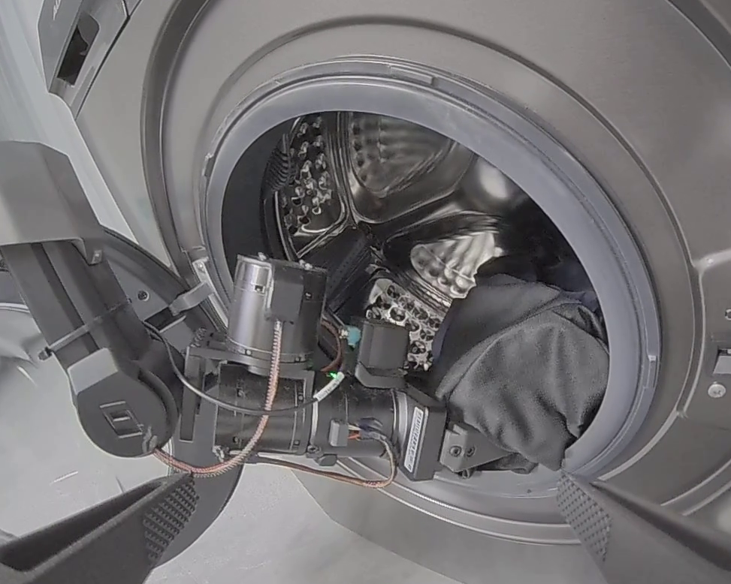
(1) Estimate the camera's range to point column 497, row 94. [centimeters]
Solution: around 13.1 cm
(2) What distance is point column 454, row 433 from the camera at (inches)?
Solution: around 9.4 in
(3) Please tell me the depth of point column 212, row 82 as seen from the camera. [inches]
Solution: around 8.2 in
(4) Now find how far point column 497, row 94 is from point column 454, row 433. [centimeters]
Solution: around 19.6 cm
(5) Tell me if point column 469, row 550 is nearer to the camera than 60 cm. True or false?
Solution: true
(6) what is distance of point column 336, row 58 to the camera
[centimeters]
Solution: around 15.8 cm
